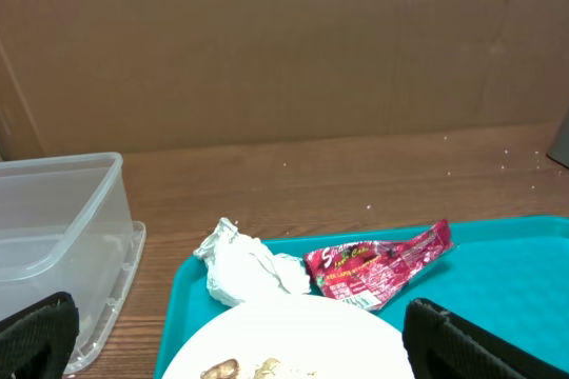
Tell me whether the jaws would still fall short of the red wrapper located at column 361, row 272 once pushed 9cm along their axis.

yes

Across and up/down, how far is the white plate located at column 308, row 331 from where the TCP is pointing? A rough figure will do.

right: 5cm; down: 14cm

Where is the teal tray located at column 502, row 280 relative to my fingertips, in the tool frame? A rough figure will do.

right: 23cm; down: 13cm; forward: 16cm

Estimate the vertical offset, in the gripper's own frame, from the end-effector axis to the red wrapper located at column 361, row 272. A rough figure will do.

down: 13cm

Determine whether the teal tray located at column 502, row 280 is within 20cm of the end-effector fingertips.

no

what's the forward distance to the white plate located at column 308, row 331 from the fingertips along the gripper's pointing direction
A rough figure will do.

11cm

